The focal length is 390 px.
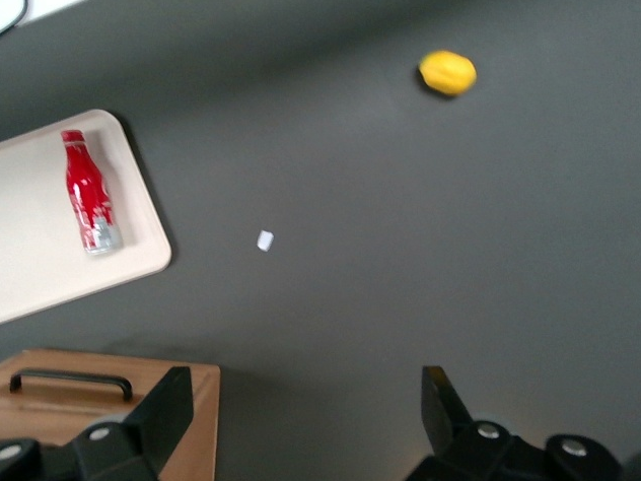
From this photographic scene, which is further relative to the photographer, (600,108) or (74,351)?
(74,351)

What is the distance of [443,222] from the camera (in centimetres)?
63.5

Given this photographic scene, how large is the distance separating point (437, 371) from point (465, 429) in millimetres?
34

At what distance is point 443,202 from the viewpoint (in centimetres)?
63.0

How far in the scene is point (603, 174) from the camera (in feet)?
2.029

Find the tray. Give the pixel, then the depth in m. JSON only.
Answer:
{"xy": [39, 250], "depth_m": 0.651}

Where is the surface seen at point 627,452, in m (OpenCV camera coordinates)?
(0.555, 0.383, 0.693)

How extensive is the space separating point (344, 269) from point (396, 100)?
280 millimetres

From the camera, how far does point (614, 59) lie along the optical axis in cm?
59.0

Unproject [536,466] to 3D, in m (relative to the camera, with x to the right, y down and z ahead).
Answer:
(0.051, 0.053, 0.090)

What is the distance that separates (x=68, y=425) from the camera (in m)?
0.485

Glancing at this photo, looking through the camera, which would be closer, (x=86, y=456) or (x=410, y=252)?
(x=86, y=456)

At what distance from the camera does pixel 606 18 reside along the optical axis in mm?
581

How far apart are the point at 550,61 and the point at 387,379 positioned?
0.577 m

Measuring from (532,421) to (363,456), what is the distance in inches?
12.19

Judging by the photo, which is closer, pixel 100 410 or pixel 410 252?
pixel 100 410

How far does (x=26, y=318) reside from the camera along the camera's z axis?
0.672 metres

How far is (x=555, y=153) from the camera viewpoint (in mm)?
615
